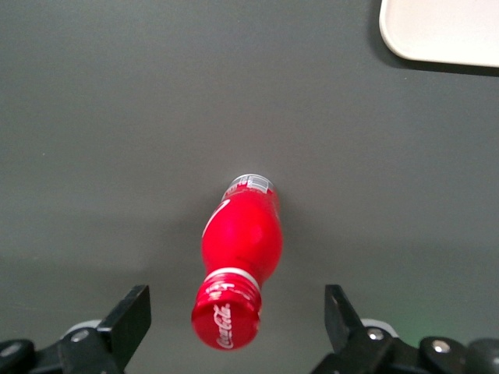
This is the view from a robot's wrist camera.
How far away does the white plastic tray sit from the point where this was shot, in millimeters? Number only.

256

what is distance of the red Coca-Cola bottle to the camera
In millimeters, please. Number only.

159

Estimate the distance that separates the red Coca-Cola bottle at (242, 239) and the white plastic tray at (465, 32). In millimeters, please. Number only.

266

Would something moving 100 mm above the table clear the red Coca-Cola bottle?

no

